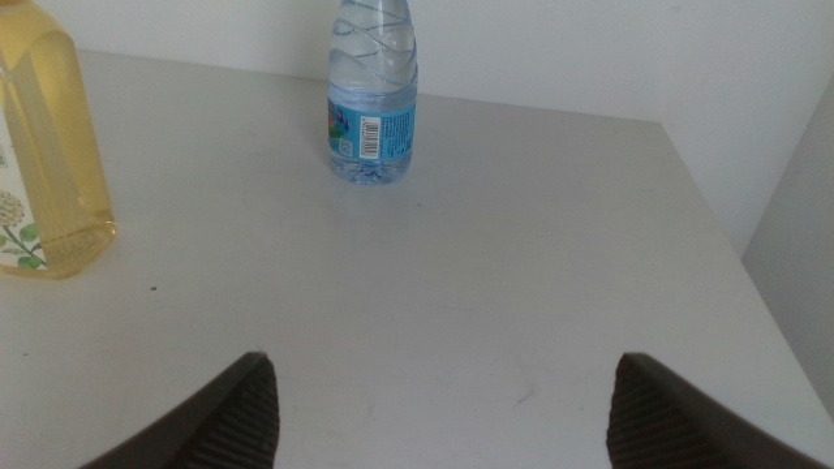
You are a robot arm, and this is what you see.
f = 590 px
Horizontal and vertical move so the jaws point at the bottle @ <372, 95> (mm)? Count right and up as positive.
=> [-37, +24]
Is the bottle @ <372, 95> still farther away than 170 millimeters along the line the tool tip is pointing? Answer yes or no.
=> Yes.
